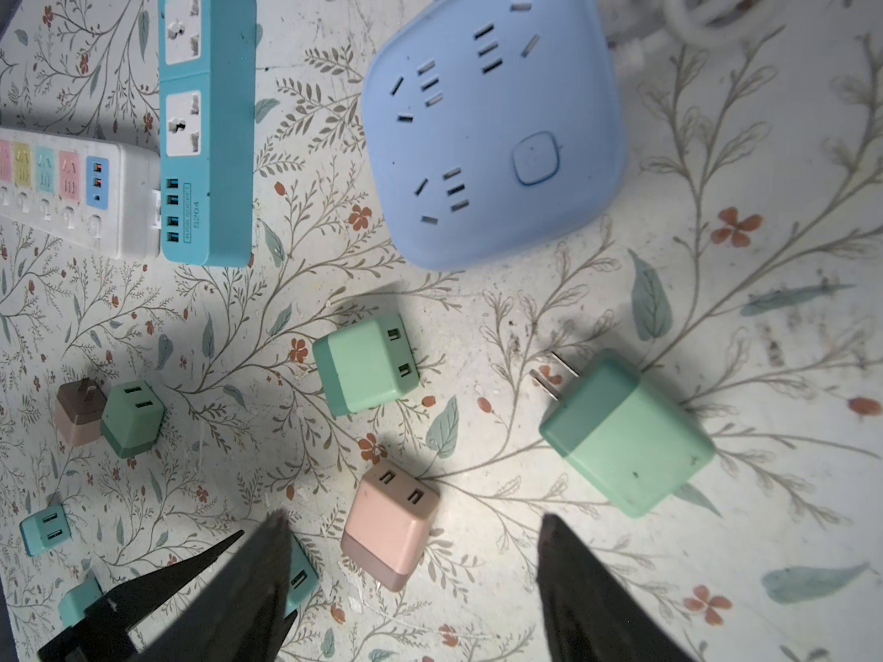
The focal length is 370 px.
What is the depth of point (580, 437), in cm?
14.1
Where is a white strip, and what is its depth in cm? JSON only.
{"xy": [59, 183], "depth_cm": 30.1}
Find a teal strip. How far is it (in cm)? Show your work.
Pixel: (208, 131)
Opposite edges: (160, 133), (254, 133)
Size in the image = 254 − 160 = 94 px
Physical size ≈ 5.7 cm
Distance from the camera = focal length × physical size / size in the image = 370 × 5.7 / 94 = 22.4 cm
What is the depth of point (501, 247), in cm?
14.5
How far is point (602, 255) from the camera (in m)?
0.156
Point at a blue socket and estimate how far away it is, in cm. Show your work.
Pixel: (495, 131)
Opposite edges: (368, 155), (619, 91)
Size in the image = √((619 − 368)² + (155 − 91)²) = 259 px
Physical size ≈ 9.9 cm
Distance from the camera = focal length × physical size / size in the image = 370 × 9.9 / 259 = 14.1 cm
